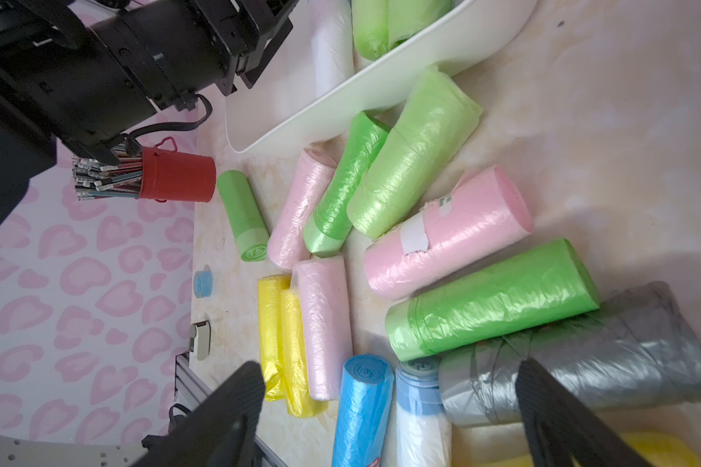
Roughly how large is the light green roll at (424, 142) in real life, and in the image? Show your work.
True size ≈ 13.2 cm
Edges: (370, 237), (457, 86)
Size in pixels = √((457 - 370)² + (237 - 86)²) = 174 px
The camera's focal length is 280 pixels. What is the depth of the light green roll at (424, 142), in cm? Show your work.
Depth = focal length · true size / size in pixels = 280 · 13.2 / 174 = 21.2 cm
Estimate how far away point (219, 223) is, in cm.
56.5
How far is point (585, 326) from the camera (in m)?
0.159
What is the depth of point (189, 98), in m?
0.203
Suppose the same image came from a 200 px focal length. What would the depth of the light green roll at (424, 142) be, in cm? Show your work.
Depth = focal length · true size / size in pixels = 200 · 13.2 / 174 = 15.2 cm
